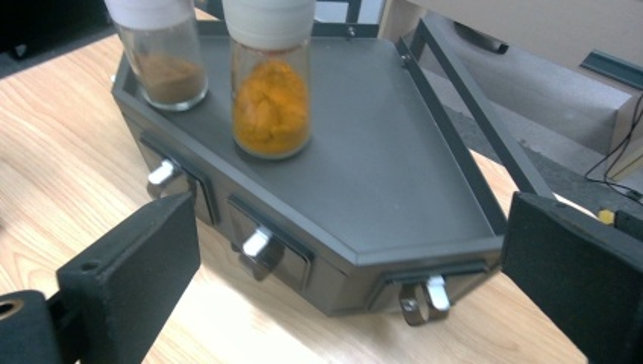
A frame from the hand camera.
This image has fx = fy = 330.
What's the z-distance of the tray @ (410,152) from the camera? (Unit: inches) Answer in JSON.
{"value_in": 11.4}
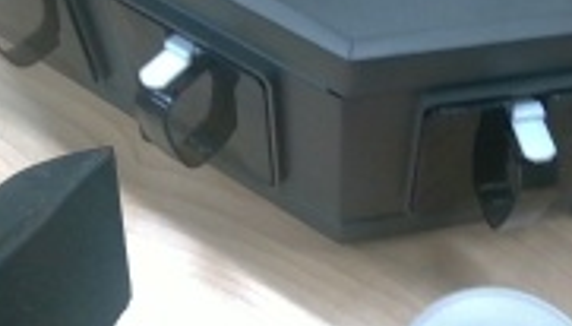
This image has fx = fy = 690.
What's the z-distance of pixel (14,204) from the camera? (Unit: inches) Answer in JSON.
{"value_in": 3.2}
